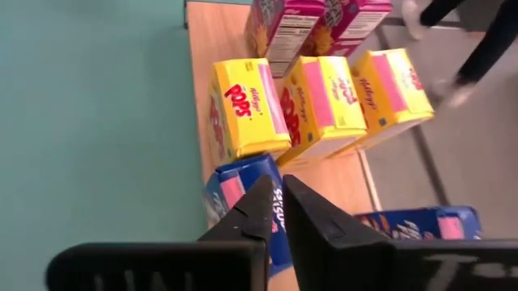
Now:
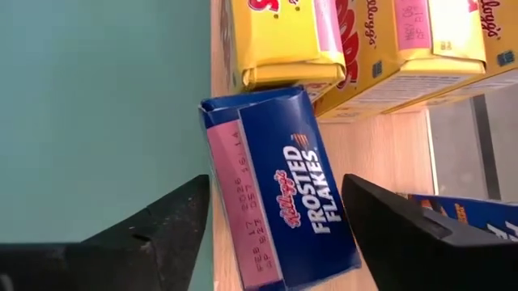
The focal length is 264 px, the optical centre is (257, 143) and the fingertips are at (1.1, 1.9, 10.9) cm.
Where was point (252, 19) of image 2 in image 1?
[238, 122]
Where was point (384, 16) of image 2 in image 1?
[309, 108]
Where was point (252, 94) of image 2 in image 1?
[243, 161]
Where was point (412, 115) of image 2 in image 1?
[350, 157]
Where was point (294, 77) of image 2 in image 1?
[263, 149]
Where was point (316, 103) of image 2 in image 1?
[278, 160]
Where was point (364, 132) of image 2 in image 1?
[316, 173]
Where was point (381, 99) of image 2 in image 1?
[318, 152]
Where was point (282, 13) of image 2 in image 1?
[253, 117]
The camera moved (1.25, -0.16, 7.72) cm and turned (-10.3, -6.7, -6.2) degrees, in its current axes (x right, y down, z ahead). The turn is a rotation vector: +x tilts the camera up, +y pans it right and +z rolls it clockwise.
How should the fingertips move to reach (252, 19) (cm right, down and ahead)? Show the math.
Same point in image 1: (238, 122)
Lens distortion: small
Corrected for the turn = (238, 122) rotated by (10.3, 6.7, 6.2) degrees = (274, 73)
Shift in y = 73 − 19 = 54 px
Pixels from centre = 73 − 143 = -70 px
Depth = (focal length × move down − pixels from centre × move ahead) ÷ shift = (264 × (-0.16) − (-70) × 7.72) ÷ 54 = (-42.24 − (-540.4)) ÷ 54 = 498.16 ÷ 54 = 9.2 cm
Right of the camera = (x − centre x) × depth ÷ focal length = (252 − 257) × 9.2 ÷ 264 = -0.2 cm
Down from the camera = (y − centre y) × depth ÷ focal length = (19 − 143) × 9.2 ÷ 264 = -4.3 cm
Offset = (right, down, depth) − fingertips = (-0.2, -4.3, 9.2) − (1.1, 1.9, 10.9) = (-1.3, -6.2, -1.7) cm
Between the fingers? no
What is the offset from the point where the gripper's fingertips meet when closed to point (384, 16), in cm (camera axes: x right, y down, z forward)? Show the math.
Same point in image 1: (309, 108)
Lens distortion: small
Corrected for the turn = (309, 108) rotated by (10.3, 6.7, 6.2) degrees = (351, 64)
Shift in y = 64 − 16 = 48 px
Pixels from centre = 64 − 143 = -79 px
Depth = (focal length × move down − pixels from centre × move ahead) ÷ shift = (264 × (-0.16) − (-79) × 7.72) ÷ 48 = (-42.24 − (-609.88)) ÷ 48 = 567.64 ÷ 48 = 11.8 cm
Right of the camera ≈ 5.8 cm
Down from the camera ≈ -5.8 cm
Offset = (right, down, depth) − fingertips = (5.8, -5.8, 11.8) − (1.1, 1.9, 10.9) = (4.7, -7.7, 0.9) cm
Between the fingers? no
